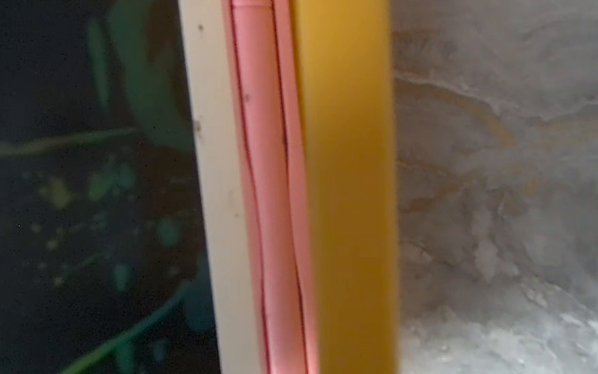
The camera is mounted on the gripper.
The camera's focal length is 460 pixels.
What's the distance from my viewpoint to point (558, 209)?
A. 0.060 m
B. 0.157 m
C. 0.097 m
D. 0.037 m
C. 0.097 m

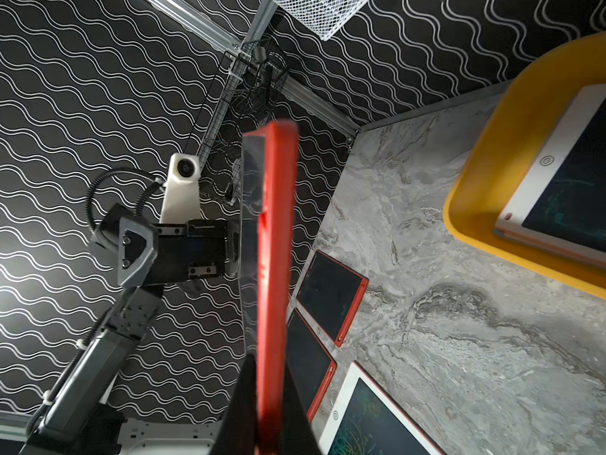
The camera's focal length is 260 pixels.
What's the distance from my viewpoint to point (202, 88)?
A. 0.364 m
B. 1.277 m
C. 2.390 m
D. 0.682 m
D. 0.682 m

